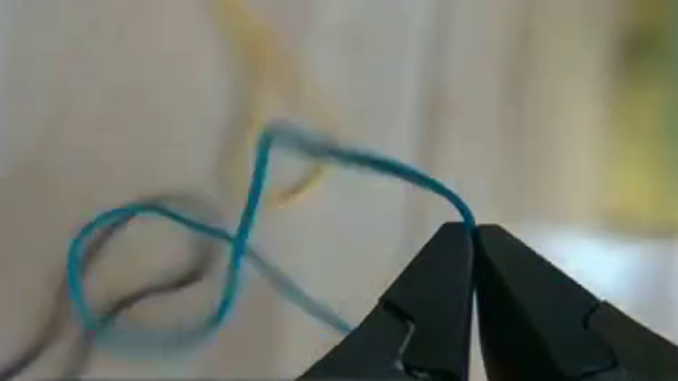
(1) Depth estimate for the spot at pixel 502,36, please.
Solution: 25.6 cm
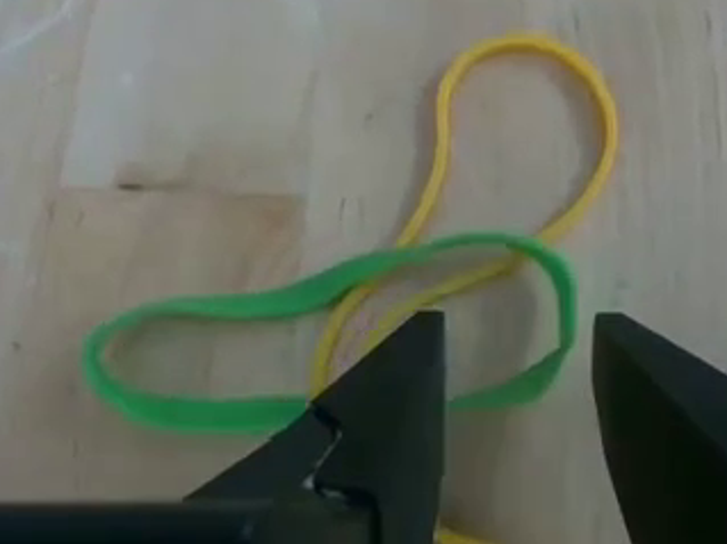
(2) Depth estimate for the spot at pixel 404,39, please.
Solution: 13.5 cm
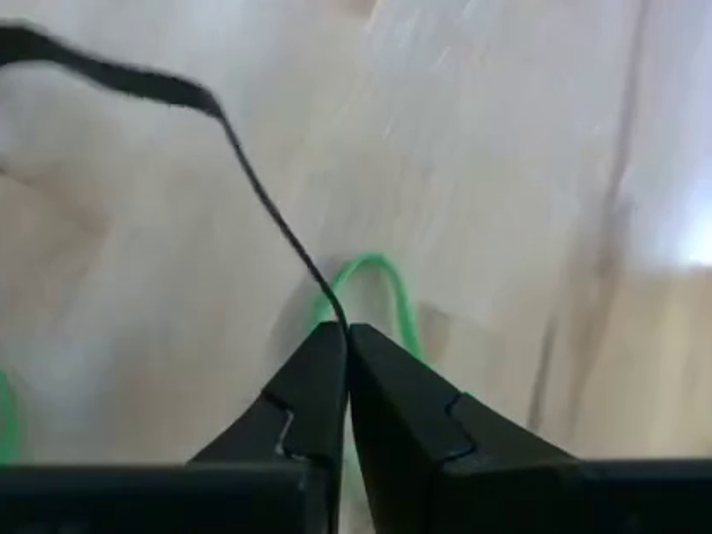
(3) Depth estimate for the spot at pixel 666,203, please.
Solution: 20.8 cm
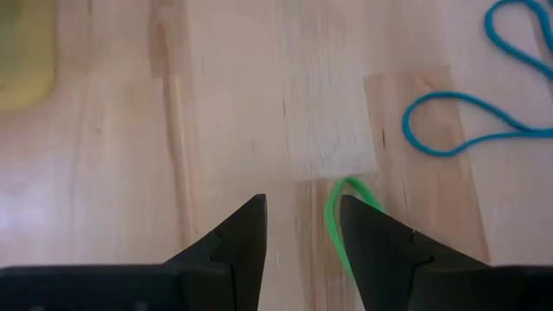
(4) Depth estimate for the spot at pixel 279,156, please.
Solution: 13.9 cm
